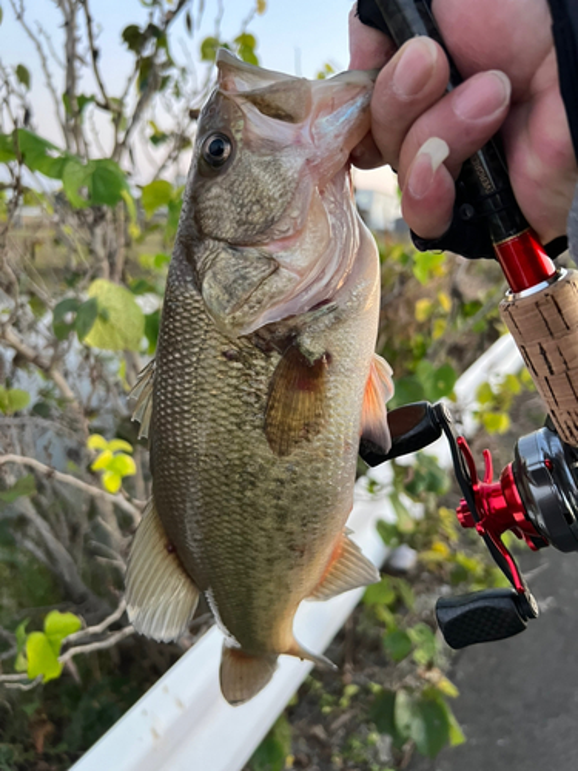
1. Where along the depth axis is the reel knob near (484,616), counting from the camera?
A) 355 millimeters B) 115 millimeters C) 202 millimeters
C
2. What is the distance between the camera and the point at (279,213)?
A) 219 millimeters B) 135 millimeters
A
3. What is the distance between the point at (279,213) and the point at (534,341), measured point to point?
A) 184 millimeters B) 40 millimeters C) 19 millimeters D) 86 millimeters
D
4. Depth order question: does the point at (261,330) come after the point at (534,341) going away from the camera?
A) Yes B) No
A
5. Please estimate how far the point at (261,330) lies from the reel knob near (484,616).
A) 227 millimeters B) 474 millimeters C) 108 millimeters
C
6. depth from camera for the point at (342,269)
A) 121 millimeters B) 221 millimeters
B
